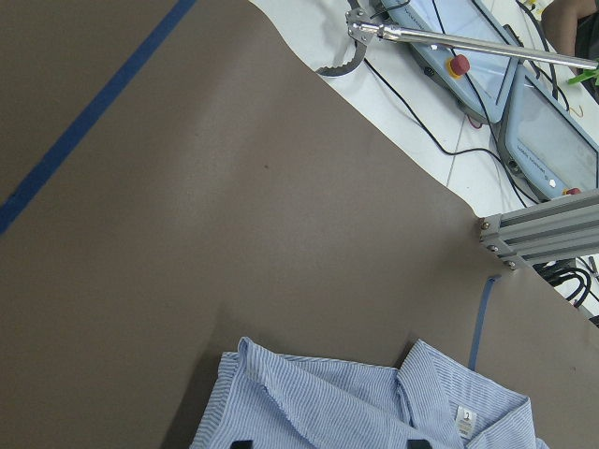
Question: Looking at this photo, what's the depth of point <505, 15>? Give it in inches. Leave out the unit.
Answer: 35.9

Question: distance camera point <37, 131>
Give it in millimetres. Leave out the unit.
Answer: 261

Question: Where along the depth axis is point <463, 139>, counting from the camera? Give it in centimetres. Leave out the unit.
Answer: 69.7

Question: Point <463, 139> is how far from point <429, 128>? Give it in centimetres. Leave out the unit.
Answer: 8.1

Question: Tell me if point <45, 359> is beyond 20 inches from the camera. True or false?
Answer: false

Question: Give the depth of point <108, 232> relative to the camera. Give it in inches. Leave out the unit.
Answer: 10.6

